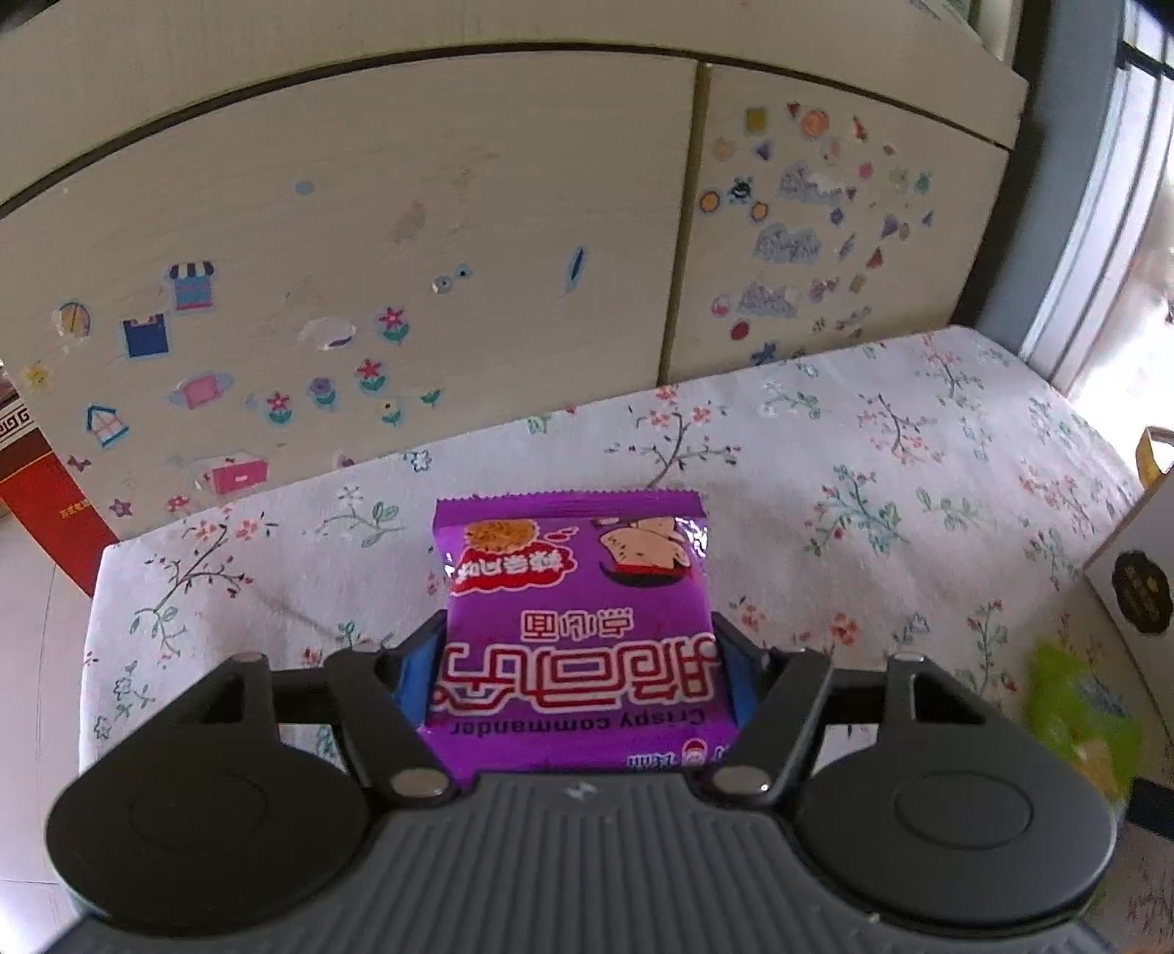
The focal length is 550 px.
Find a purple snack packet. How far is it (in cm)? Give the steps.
Location: (580, 650)
Edges: (446, 642), (711, 622)
Size in the image = sqrt((711 - 446)**2 + (642 - 622)**2) = 266 px
True size ~ 6.2 cm
Distance = focal length * true size / size in the image = 550 * 6.2 / 266 = 12.8 cm
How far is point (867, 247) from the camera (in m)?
0.235
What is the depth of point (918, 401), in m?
0.247
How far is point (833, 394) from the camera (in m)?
0.248
